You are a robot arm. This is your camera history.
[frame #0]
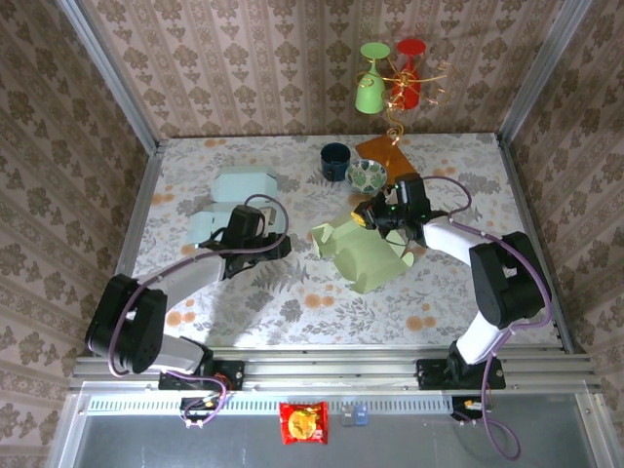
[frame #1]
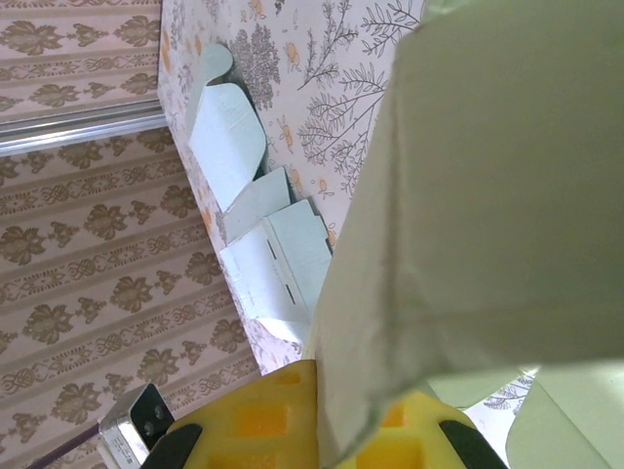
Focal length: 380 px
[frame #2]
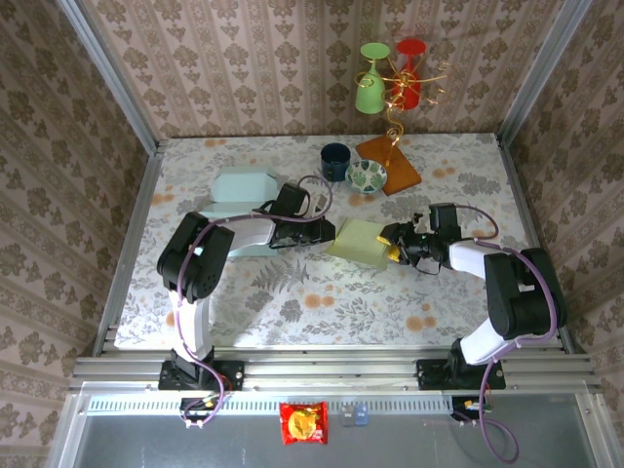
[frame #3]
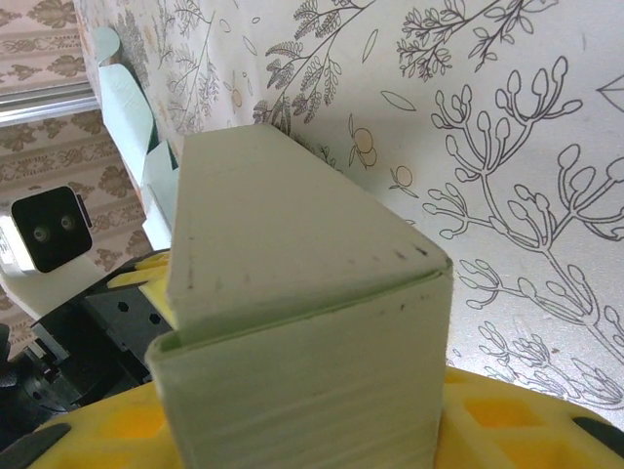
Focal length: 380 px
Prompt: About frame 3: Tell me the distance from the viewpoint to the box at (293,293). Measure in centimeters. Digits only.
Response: 5.2

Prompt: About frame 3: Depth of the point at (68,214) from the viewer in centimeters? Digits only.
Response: 22.1

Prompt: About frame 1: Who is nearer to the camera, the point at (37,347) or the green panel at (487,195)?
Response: green panel at (487,195)

